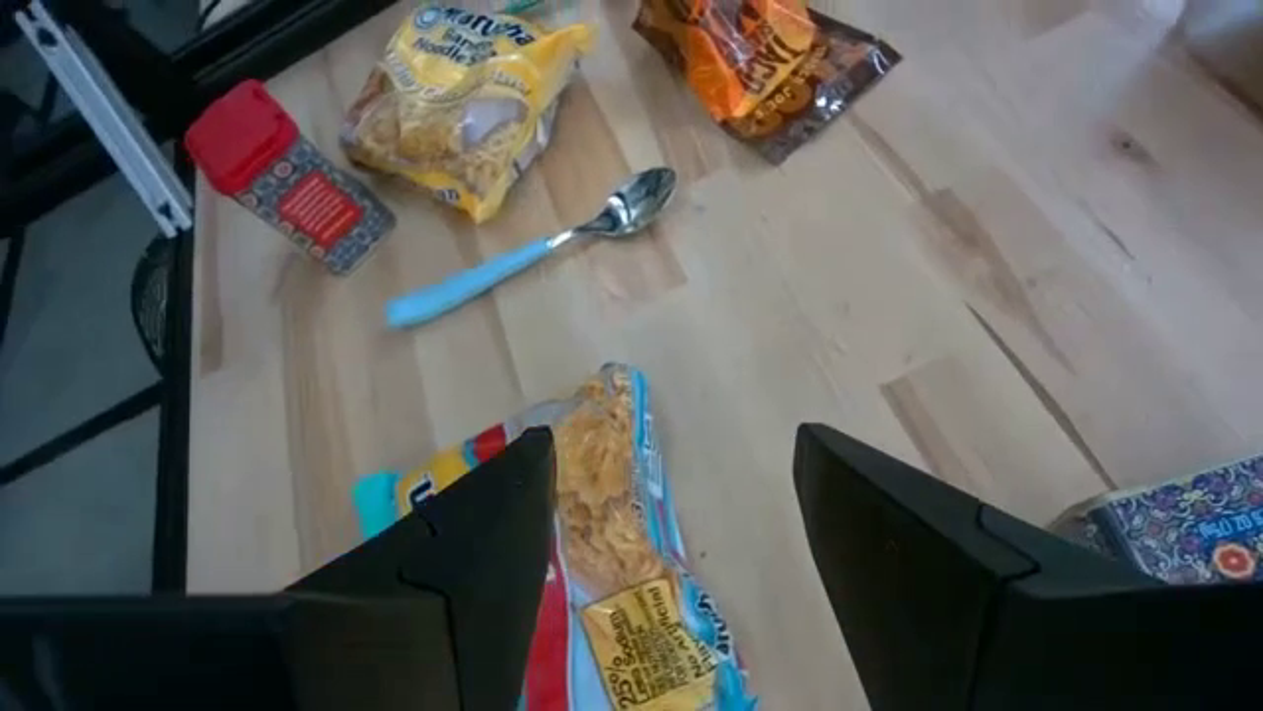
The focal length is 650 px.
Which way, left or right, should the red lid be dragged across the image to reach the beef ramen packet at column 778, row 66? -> right
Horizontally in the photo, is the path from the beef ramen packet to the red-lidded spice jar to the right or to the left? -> left
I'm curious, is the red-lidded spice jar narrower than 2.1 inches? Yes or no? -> Yes
